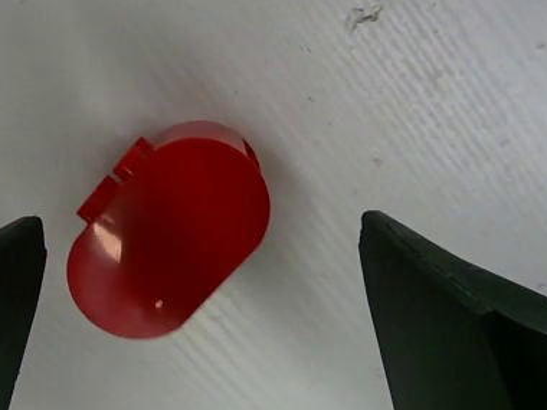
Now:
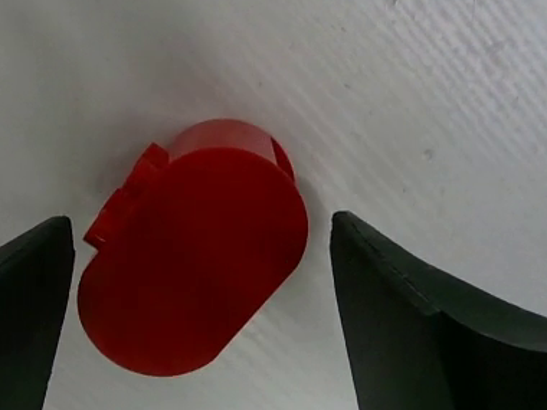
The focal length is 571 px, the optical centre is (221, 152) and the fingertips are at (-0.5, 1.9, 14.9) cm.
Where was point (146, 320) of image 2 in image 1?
[126, 287]
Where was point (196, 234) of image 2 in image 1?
[174, 213]
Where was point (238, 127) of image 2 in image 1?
[216, 127]
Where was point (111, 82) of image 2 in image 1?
[107, 82]
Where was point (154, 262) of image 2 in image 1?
[137, 236]
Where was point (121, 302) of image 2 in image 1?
[106, 271]
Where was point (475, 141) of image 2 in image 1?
[417, 153]
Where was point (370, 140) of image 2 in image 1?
[327, 146]
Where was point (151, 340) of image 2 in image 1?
[130, 305]
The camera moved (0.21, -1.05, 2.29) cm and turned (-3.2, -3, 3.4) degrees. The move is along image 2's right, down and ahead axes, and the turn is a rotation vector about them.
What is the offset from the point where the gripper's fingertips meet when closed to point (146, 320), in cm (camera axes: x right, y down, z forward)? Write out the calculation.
Match in image 1: (126, 287)
Lens distortion: small
Without the rotation = (126, 287) rotated by (3.2, 3, -3.4) degrees = (164, 257)
Disparity in y = 257 - 320 = -63 px
Pixels from centre = 257 - 152 = 105 px
Depth = (focal length * move down - pixels from centre * move ahead) / disparity = (571 * (-1.05) - 105 * 2.29) / (-63) = (-599.55 - 240.45) / (-63) = -840 / (-63) = 13.3 cm
Right of the camera = (x - centre x) * depth / focal length = (146 - 221) * 13.3 / 571 = -1.7 cm
Down from the camera = (y - centre y) * depth / focal length = (320 - 152) * 13.3 / 571 = 3.9 cm
From the fingertips = (right, down, depth) - fingertips = (-1.7, 3.9, 13.3) - (-0.5, 1.9, 14.9) = (-1.2, 2.0, -1.6) cm
Between the fingers? maybe
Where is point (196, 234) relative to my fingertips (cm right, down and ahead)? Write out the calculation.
Match in image 1: (174, 213)
Lens distortion: small
Without the rotation = (174, 213) rotated by (3.2, 3, -3.4) degrees = (207, 183)
Disparity in y = 183 - 234 = -51 px
Pixels from centre = 183 - 152 = 31 px
Depth = (focal length * move down - pixels from centre * move ahead) / disparity = (571 * (-1.05) - 31 * 2.29) / (-51) = (-599.55 - 70.99) / (-51) = -670.54 / (-51) = 13.1 cm
Right of the camera = (x - centre x) * depth / focal length = (196 - 221) * 13.1 / 571 = -0.6 cm
Down from the camera = (y - centre y) * depth / focal length = (234 - 152) * 13.1 / 571 = 1.9 cm
From the fingertips = (right, down, depth) - fingertips = (-0.6, 1.9, 13.1) - (-0.5, 1.9, 14.9) = (-0.1, 0.0, -1.8) cm
Between the fingers? maybe
